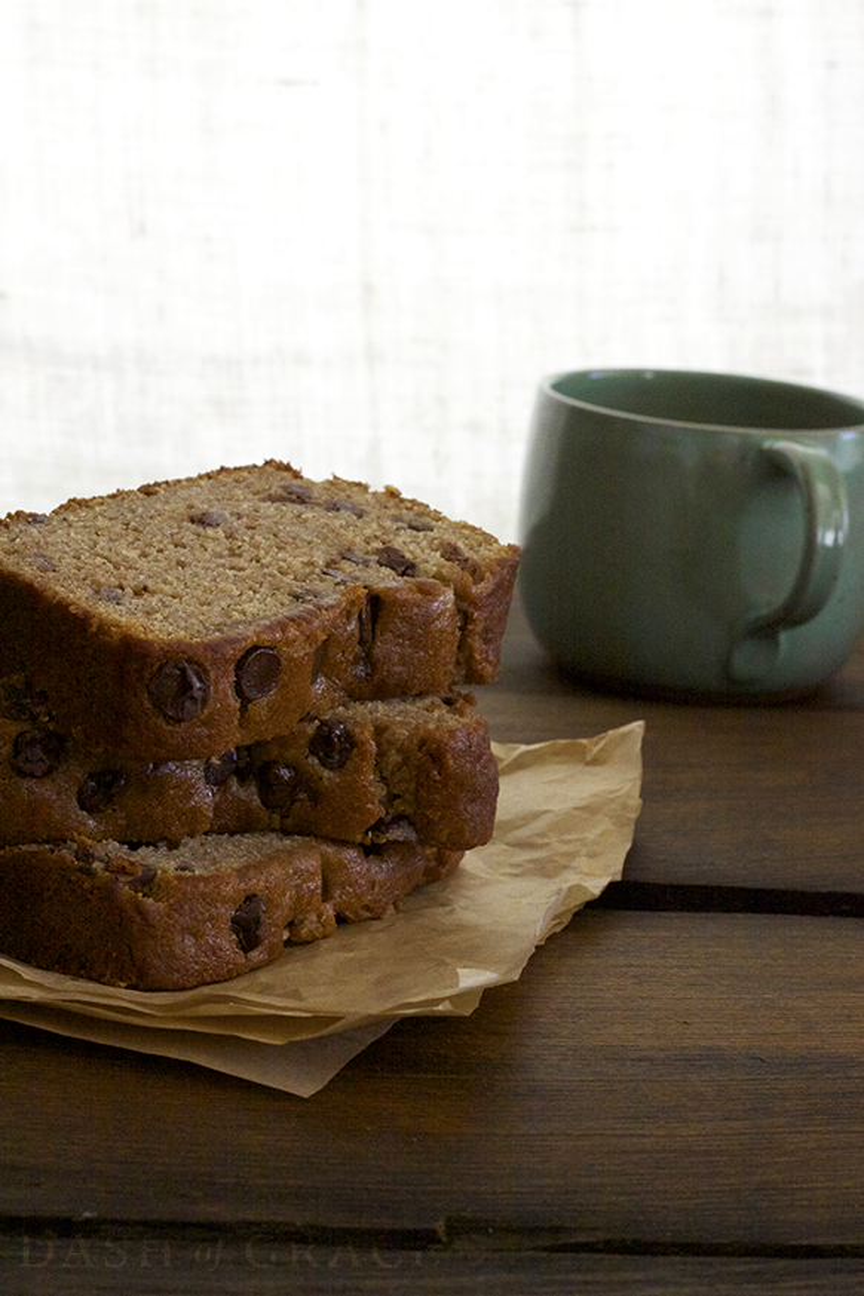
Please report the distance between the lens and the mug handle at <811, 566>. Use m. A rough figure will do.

The picture puts the mug handle at <811, 566> at a depth of 0.56 m.

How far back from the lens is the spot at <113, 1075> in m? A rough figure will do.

Judging by eye, the spot at <113, 1075> is 0.41 m from the camera.

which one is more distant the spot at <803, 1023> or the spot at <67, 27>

As for the spot at <803, 1023> and the spot at <67, 27>, the farther away is the spot at <67, 27>.

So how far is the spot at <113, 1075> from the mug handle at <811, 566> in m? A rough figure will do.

distance from the spot at <113, 1075> to the mug handle at <811, 566> is roughly 0.25 m

